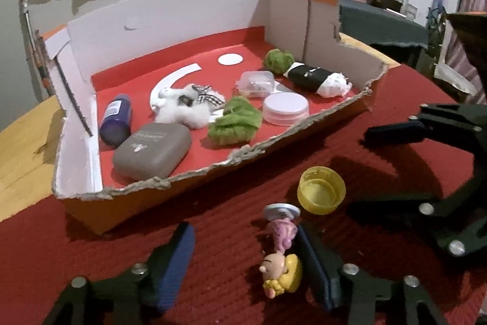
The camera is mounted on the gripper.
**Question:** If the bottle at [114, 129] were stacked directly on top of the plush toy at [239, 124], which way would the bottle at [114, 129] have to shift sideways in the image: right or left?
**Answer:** right

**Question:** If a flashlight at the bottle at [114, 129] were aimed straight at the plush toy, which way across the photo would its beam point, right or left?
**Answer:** right

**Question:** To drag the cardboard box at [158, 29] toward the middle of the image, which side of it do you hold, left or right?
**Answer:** right

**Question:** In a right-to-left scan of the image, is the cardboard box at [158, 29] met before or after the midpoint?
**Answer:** after

